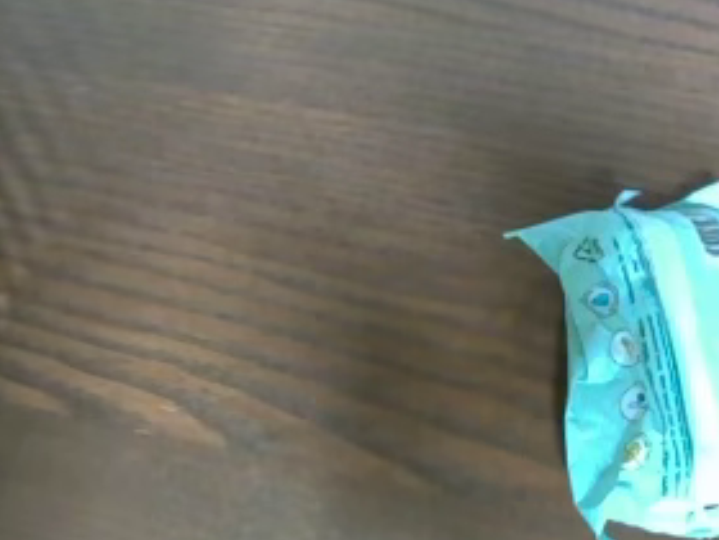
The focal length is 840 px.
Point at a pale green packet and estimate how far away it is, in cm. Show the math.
Position in the image: (684, 466)
Edge pixels: (618, 201), (699, 538)
Apparent size = sqrt((699 - 618)^2 + (538 - 201)^2) = 347 px
Actual size ≈ 11.1 cm
Distance = focal length * actual size / apparent size = 840 * 11.1 / 347 = 26.9 cm
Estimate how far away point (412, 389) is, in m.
0.30
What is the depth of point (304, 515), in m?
0.29
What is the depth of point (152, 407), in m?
0.31
